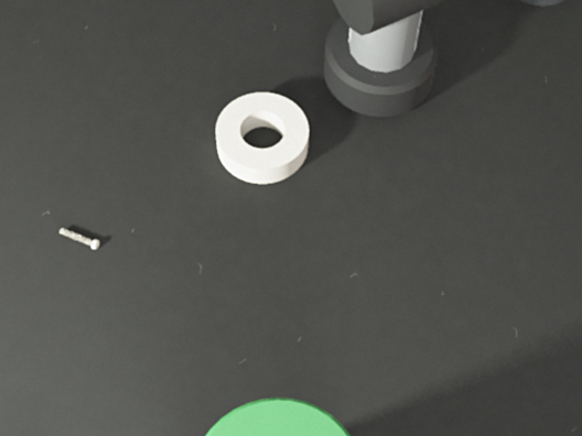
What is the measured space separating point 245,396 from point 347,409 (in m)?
0.065

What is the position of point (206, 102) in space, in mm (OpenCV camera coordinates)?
(-62, -85, 700)

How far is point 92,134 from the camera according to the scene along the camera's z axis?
68.6cm

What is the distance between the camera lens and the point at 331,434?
449mm

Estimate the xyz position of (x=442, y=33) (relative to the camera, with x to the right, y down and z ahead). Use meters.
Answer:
(0.119, -0.145, 0.734)

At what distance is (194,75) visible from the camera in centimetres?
71.3

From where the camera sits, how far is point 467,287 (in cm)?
62.8

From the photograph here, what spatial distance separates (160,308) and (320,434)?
203mm

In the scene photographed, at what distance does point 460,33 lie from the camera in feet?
2.410

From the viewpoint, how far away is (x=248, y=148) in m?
0.659

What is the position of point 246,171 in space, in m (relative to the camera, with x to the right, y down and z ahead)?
(-0.031, -0.032, 0.656)

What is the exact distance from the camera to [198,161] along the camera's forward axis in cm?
67.6

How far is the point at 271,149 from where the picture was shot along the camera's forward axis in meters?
0.658

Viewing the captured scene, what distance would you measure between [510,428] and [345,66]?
10.90 inches

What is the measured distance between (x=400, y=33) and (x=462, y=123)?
0.094 metres

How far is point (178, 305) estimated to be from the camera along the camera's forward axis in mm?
622
